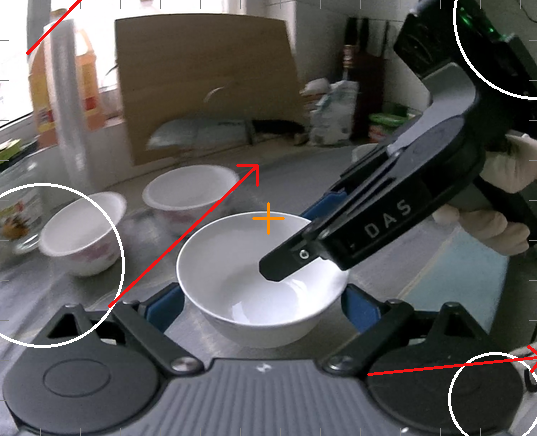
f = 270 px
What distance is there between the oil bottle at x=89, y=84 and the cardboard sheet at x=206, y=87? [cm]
20.4 cm
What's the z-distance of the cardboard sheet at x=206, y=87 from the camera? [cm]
39.3 cm
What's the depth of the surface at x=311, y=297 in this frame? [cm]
16.9 cm
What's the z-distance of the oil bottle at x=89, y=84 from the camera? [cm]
32.3 cm
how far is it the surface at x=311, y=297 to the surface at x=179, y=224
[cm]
17.1 cm
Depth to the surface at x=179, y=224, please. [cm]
27.6 cm
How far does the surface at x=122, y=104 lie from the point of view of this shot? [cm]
32.3 cm
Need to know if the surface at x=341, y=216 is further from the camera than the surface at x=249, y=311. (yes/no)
No
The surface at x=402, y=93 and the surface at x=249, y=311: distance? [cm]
70.7 cm
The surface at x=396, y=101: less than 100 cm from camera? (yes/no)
Yes
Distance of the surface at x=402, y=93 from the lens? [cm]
60.6 cm
